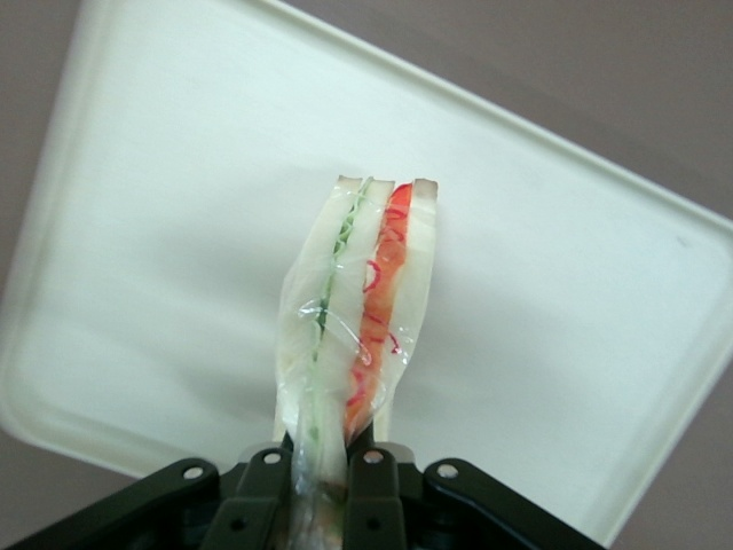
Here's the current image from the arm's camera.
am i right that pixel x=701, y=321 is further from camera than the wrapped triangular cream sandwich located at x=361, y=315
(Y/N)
Y.

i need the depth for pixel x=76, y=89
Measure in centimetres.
Looks like 22.0 cm.

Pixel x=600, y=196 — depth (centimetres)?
Pixel x=600, y=196 sits about 24.2 cm away.

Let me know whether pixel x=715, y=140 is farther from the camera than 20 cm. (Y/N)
Y.

